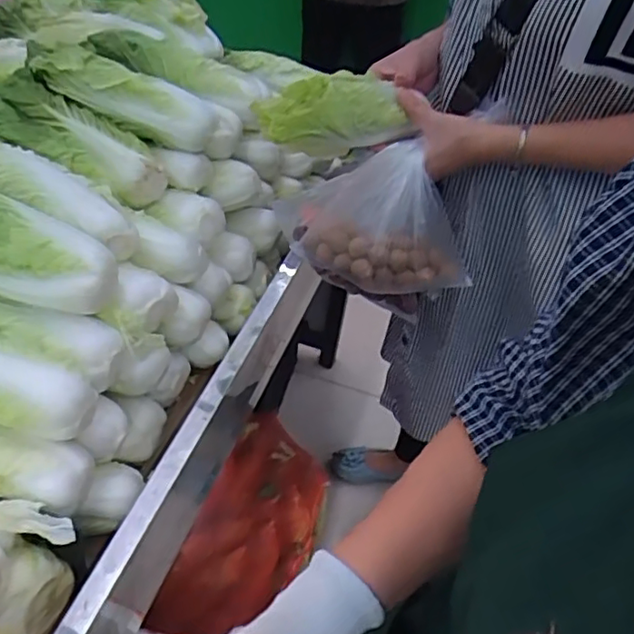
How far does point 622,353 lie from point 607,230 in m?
0.06

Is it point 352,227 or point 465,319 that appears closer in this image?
point 352,227

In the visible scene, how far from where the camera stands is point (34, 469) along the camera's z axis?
0.54 m

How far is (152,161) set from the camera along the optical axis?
74.3 centimetres

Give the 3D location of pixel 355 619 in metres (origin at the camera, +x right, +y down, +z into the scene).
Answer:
(0.022, 0.170, 0.347)

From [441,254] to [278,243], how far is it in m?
0.28

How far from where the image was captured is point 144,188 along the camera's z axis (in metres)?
0.76

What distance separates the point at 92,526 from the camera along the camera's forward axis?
2.001 feet

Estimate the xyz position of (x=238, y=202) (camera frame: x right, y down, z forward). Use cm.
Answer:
(-10.8, -15.8, 84.9)

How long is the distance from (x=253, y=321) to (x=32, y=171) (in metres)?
0.31

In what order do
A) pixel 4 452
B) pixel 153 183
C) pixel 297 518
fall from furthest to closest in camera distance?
pixel 297 518, pixel 153 183, pixel 4 452

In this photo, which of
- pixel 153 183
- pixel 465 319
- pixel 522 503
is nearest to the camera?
pixel 522 503

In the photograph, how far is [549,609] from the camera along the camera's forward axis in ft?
0.74

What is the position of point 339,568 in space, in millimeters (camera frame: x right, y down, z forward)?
(13, 147, 360)

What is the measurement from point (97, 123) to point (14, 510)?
471 millimetres

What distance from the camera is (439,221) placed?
72.3cm

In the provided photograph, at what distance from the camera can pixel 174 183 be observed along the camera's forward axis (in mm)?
791

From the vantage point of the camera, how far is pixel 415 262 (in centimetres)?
72.8

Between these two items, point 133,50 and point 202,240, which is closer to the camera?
point 202,240

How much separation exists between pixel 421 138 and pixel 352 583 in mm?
516

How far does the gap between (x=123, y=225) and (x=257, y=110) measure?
7.66 inches

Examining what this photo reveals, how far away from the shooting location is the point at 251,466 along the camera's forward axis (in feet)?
3.96

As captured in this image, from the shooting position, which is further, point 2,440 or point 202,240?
point 202,240
